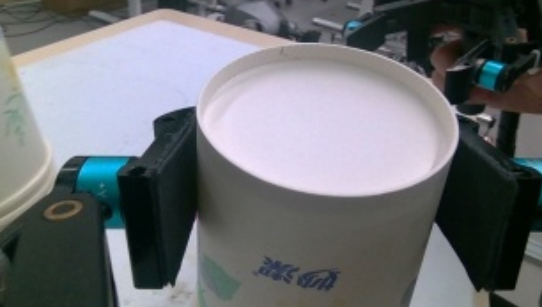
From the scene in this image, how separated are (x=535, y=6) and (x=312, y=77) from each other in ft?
0.657

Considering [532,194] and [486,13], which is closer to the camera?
[532,194]

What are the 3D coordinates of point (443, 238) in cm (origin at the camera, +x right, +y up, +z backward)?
(13.8, -6.8, -30.8)

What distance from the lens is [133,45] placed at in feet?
1.764

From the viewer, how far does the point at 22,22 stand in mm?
2184

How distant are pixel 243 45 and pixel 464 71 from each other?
433mm

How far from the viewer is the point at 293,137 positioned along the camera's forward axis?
3.33 inches

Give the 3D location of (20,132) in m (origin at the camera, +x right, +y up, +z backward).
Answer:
(-0.099, 0.008, -0.152)

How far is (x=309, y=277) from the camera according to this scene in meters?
0.081

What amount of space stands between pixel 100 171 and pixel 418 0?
251 mm

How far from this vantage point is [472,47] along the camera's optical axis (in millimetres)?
271

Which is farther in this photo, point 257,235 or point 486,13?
point 486,13

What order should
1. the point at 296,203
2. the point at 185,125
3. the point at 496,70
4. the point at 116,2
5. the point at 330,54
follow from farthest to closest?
the point at 116,2 > the point at 496,70 > the point at 330,54 > the point at 185,125 > the point at 296,203

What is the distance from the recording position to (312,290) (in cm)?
8.3

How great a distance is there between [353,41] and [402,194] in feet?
0.674

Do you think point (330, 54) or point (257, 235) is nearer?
point (257, 235)

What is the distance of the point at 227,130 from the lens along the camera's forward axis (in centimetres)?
8.5

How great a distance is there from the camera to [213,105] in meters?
0.091

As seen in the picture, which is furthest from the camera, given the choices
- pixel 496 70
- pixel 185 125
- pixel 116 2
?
pixel 116 2

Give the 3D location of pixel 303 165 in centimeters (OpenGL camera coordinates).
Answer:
(0.7, -0.2, -7.9)

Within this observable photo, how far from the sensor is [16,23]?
214.3 cm

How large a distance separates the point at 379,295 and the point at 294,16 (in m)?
3.057
